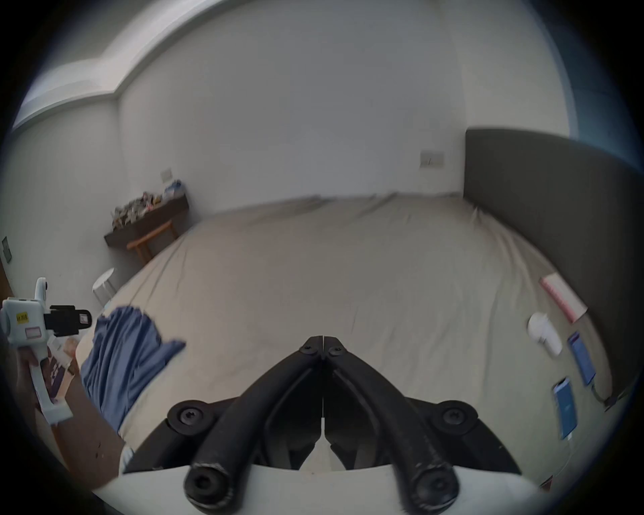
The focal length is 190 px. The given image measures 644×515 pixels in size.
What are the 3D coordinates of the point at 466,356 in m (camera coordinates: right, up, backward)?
(0.275, -0.189, -0.264)

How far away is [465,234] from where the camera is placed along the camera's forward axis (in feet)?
2.041

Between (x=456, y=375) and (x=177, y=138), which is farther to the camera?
(x=177, y=138)

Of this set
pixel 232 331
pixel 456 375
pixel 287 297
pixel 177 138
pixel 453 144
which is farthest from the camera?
pixel 177 138

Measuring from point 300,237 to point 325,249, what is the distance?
0.153 metres

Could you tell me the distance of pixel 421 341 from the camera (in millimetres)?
319

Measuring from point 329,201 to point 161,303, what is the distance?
98.5 centimetres

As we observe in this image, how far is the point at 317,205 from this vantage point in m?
1.067

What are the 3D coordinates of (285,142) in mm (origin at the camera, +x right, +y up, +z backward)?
(-242, 758, -1099)

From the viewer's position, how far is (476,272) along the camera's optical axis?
0.443 meters

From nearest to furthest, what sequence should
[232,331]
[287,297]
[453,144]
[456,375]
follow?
[456,375] → [232,331] → [287,297] → [453,144]

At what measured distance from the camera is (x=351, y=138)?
1.035 meters

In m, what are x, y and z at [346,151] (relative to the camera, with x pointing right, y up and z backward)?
(0.156, 0.676, -1.085)

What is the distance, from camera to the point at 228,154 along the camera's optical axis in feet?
3.852

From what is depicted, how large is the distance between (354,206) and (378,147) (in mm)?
454

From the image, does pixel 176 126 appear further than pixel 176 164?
No

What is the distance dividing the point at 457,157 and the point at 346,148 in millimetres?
758

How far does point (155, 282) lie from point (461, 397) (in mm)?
1027

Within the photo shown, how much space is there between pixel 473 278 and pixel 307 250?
1.755ft

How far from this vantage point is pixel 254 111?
3.244ft

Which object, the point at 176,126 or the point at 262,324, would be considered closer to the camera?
the point at 262,324

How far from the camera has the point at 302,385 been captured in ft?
0.234

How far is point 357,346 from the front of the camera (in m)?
0.338
